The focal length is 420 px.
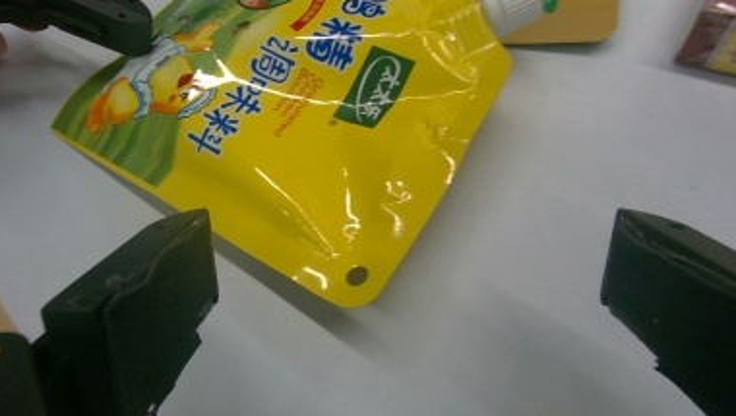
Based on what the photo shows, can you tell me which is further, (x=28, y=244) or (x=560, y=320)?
(x=28, y=244)

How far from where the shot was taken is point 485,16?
0.552 ft

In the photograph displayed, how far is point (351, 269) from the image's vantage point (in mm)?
131

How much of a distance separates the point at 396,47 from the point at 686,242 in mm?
125

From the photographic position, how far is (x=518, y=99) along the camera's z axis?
0.169m

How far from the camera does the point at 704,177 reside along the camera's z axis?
0.140 meters

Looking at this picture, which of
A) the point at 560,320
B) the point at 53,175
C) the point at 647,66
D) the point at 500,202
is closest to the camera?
the point at 560,320

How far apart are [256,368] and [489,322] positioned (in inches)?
2.87

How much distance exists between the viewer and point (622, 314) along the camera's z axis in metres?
0.085

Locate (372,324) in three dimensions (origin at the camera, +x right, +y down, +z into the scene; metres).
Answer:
(0.002, 0.036, 0.132)

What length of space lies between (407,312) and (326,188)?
0.165ft

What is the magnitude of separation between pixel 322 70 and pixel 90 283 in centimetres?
12.9

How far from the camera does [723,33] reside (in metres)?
0.148

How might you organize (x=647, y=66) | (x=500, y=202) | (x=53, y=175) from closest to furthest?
(x=500, y=202) < (x=647, y=66) < (x=53, y=175)

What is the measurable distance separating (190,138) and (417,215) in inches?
3.77

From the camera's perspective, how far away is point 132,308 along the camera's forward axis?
0.200ft

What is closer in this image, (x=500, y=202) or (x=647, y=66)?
(x=500, y=202)

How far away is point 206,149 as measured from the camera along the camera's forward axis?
0.532ft

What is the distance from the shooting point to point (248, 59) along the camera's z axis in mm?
177

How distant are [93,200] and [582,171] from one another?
198 mm

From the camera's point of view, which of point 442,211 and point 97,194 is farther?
point 97,194

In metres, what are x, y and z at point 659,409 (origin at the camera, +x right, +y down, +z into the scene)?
(0.076, 0.052, 0.109)

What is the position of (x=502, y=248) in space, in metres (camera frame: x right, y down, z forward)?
(0.044, 0.013, 0.138)
